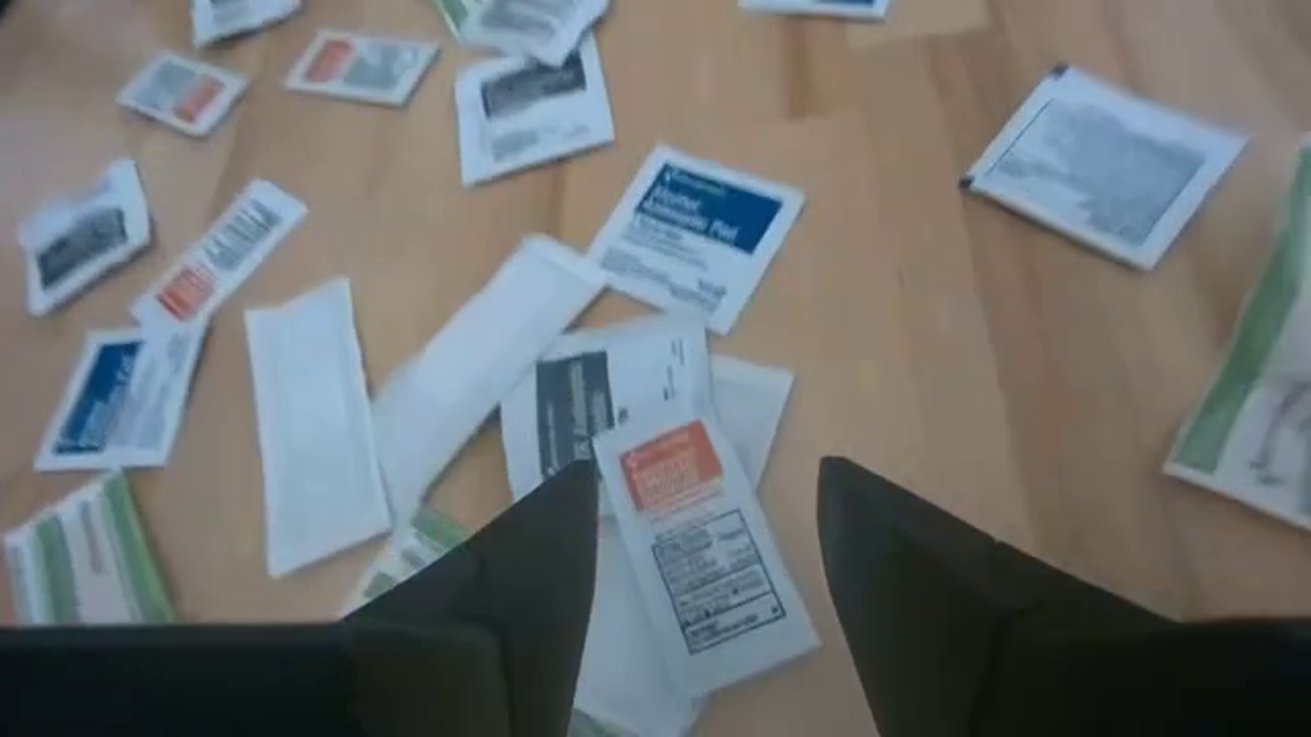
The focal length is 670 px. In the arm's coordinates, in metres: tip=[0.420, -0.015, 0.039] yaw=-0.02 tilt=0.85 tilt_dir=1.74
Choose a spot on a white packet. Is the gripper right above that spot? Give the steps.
White packet: pixel (1103, 164)
Spot straight below the gripper: (739, 539)
Error right in the picture ≈ 0.100 m
Error up in the picture ≈ 0.092 m
Picture right, in the arm's axes = (cos(yaw), sin(yaw)) = (cos(-0.02), sin(-0.02)) = (1.000, -0.020)
Picture up, in the arm's axes = (-sin(yaw), cos(yaw)) = (0.020, 1.000)
Move = error right × picture right + error up × picture up = 0.100 × (1.000, -0.020) + 0.092 × (0.020, 1.000) = (0.102, 0.090) m
New position = tip + move = (0.420, -0.015) + (0.102, 0.090) = (0.522, 0.075) m
Length of the move = √(0.102² + 0.090²) = 0.136 m
Lined up (within 0.02 m)? 0.136 ≥ 0.02, so no
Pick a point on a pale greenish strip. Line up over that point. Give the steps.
Pale greenish strip: pixel (1199, 451)
Spot straight below the gripper: (739, 539)
Error right in the picture ≈ 0.097 m
Error up in the picture ≈ 0.014 m
Picture right, in the arm's axes = (cos(yaw), sin(yaw)) = (cos(-0.02), sin(-0.02)) = (1.000, -0.020)
Picture up, in the arm's axes = (-sin(yaw), cos(yaw)) = (0.020, 1.000)
Move = error right × picture right + error up × picture up = 0.097 × (1.000, -0.020) + 0.014 × (0.020, 1.000) = (0.097, 0.012) m
New position = tip + move = (0.420, -0.015) + (0.097, 0.012) = (0.517, -0.003) m
Length of the move = √(0.097² + 0.012²) = 0.098 m
Lined up already (within 0.02 m)? 0.098 ≥ 0.02, so no
